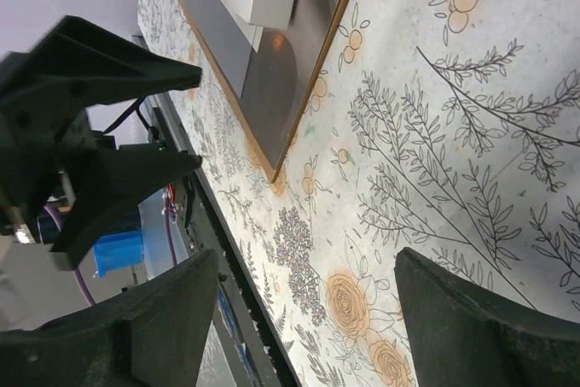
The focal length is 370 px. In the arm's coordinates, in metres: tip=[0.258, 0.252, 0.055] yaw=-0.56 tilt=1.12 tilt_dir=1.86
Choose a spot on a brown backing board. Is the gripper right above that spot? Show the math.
Brown backing board: pixel (271, 170)
Where the gripper would land: (398, 233)
Offset right in the picture ≈ -0.126 m
Offset up in the picture ≈ 0.017 m
Picture right, in the arm's axes = (cos(yaw), sin(yaw)) = (cos(-0.56), sin(-0.56)) = (0.847, -0.531)
Picture up, in the arm's axes = (-sin(yaw), cos(yaw)) = (0.531, 0.847)
Move = offset right × picture right + offset up × picture up = -0.126 × (0.847, -0.531) + 0.017 × (0.531, 0.847) = (-0.098, 0.081) m
Goal = tip + move = (0.258, 0.252) + (-0.098, 0.081) = (0.160, 0.333) m
Distance to move = √((-0.098)² + 0.081²) = 0.127 m
Lined up (within 0.02 m)? 0.127 ≥ 0.02, so no
